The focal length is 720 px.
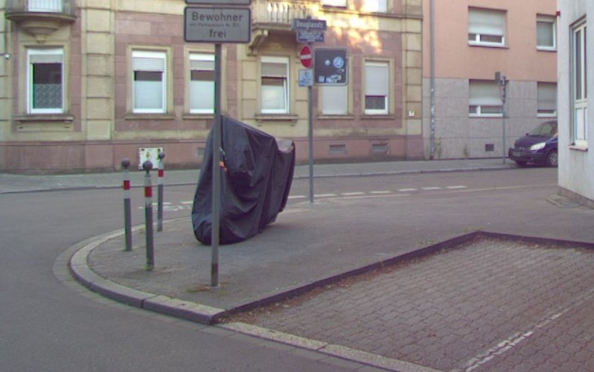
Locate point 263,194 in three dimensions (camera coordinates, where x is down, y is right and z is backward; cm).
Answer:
(10, -39, -936)

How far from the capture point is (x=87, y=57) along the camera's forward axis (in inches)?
833

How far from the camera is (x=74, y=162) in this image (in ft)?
69.8

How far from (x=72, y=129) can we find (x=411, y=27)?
38.7 ft

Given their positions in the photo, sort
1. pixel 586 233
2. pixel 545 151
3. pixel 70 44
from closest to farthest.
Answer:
1. pixel 586 233
2. pixel 70 44
3. pixel 545 151

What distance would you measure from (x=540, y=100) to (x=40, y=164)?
18.7m

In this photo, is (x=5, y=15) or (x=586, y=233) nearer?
(x=586, y=233)

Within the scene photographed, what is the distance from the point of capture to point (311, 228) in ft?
33.1

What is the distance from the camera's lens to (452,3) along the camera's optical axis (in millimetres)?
26119

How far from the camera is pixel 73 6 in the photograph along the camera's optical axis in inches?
827

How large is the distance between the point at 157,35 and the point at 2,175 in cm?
568

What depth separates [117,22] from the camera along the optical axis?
846 inches

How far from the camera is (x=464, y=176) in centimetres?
2115

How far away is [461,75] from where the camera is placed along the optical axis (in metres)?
26.6

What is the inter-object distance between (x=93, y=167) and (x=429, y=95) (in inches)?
463

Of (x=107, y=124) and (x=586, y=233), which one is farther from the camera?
(x=107, y=124)

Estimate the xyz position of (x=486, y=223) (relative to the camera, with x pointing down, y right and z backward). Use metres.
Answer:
(0.50, 2.55, -9.52)

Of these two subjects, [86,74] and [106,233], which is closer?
[106,233]

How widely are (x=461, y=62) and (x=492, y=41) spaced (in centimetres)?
231

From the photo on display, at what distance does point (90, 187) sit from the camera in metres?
19.3

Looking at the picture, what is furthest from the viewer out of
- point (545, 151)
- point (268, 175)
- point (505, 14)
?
point (505, 14)

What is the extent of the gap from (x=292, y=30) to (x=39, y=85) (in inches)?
574

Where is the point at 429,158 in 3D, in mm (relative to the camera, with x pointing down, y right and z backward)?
(-972, 4906, -26166)
